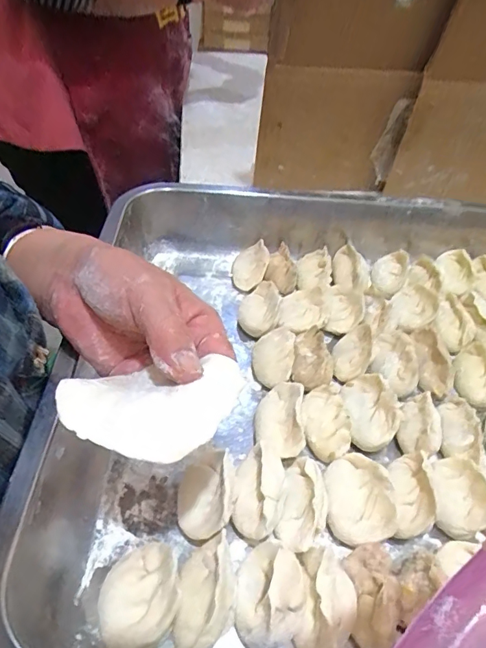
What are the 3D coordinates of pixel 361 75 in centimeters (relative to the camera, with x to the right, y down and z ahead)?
(14.1, -29.7, 55.1)

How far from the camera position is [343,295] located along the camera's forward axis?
41.6cm

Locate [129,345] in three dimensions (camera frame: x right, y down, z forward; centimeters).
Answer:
(-6.6, 1.3, 27.0)

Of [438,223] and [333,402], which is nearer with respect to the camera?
[333,402]

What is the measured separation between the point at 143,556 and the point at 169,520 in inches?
1.32

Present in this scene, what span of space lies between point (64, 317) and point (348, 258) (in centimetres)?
29.4

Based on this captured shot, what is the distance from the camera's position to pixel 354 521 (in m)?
0.274

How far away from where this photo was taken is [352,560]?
0.259 m

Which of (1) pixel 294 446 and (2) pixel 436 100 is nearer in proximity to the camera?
(1) pixel 294 446

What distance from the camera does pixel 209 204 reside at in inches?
18.08

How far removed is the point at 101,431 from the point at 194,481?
10.0cm

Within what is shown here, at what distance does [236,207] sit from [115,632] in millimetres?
368

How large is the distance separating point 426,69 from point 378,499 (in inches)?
17.86

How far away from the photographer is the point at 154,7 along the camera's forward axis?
27.63 inches

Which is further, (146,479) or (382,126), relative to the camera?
(382,126)

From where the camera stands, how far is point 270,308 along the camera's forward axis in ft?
1.264

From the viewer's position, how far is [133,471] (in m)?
0.301

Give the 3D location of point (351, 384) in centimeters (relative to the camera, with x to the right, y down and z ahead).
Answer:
(8.4, 4.7, 35.7)

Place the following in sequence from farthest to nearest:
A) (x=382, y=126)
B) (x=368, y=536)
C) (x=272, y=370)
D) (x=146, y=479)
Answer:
(x=382, y=126) > (x=272, y=370) > (x=146, y=479) > (x=368, y=536)

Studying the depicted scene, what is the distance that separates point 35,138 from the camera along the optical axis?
30.52 inches

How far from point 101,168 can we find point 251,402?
56.2cm

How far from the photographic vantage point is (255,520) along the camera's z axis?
264 mm

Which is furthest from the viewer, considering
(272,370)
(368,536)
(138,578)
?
(272,370)
